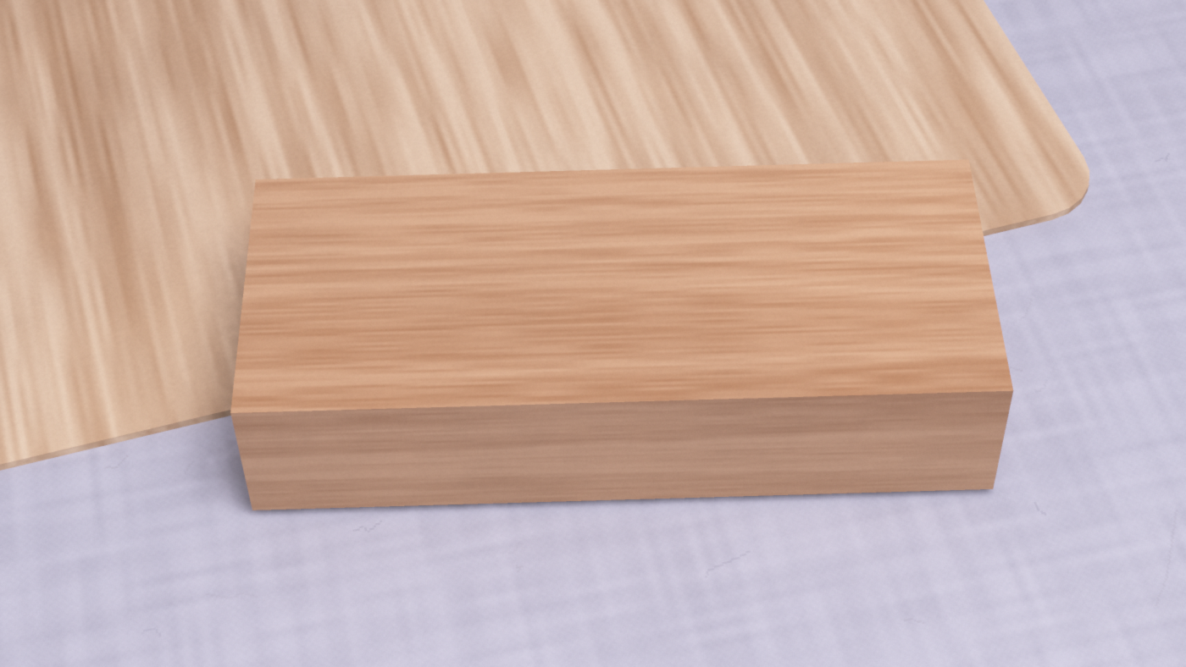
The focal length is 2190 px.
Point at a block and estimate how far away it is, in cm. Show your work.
Location: (618, 336)
Opposite edges: (238, 345), (1000, 323)
Apparent span = √((1000 − 238)² + (345 − 323)²) = 762 px
True span ≈ 11.6 cm
Distance = focal length × true span ÷ apparent span = 2190 × 11.6 ÷ 762 = 33.3 cm
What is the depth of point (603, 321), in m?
0.33
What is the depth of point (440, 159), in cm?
39.2
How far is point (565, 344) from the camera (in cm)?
33.1
